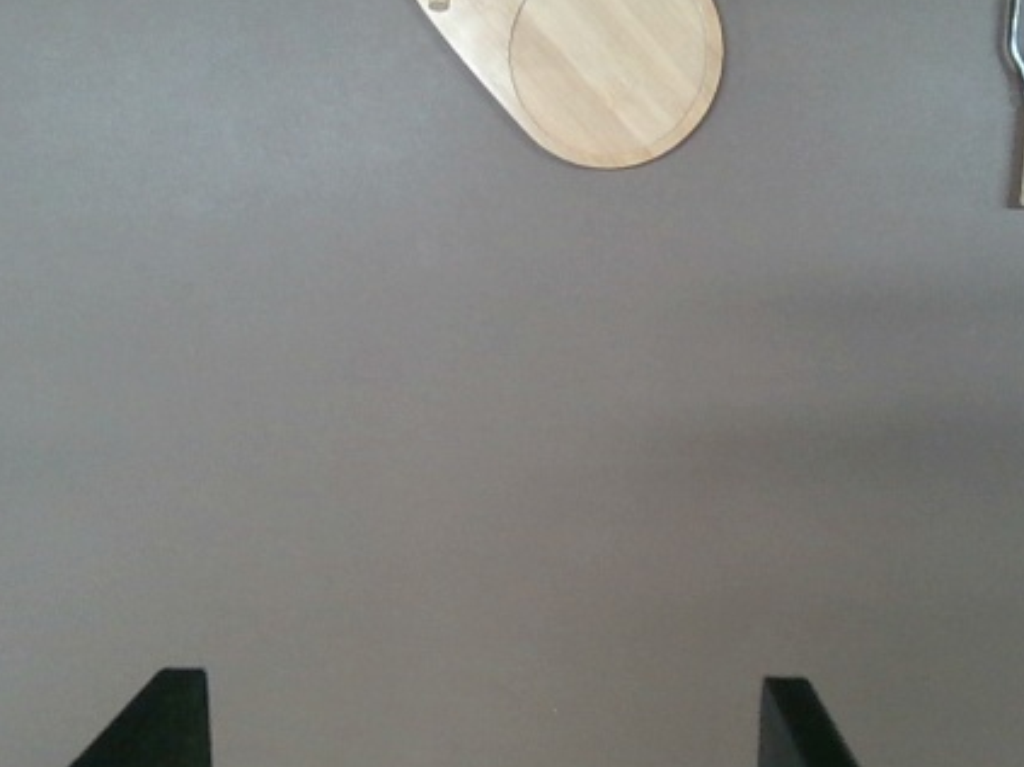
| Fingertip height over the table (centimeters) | 45.0 |
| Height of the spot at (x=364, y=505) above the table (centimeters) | 0.0 |
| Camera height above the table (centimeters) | 60.0 |
